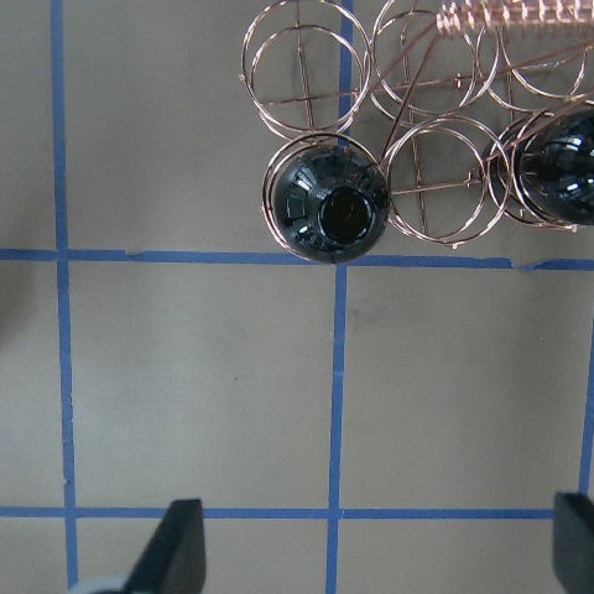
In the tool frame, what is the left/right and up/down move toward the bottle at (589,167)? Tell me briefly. The gripper should go 136 mm right and 117 mm up.
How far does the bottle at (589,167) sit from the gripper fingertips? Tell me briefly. The bottle at (589,167) is 255 mm away.
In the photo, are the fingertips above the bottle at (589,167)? No.
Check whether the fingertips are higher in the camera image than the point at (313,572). Yes.
